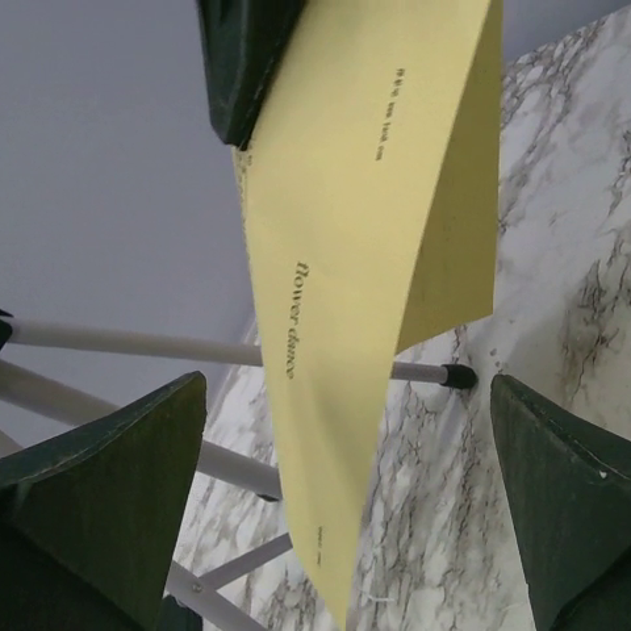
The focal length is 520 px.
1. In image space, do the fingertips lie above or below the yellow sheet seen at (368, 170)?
below
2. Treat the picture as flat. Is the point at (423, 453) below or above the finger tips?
below
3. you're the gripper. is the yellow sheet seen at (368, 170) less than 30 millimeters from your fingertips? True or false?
false
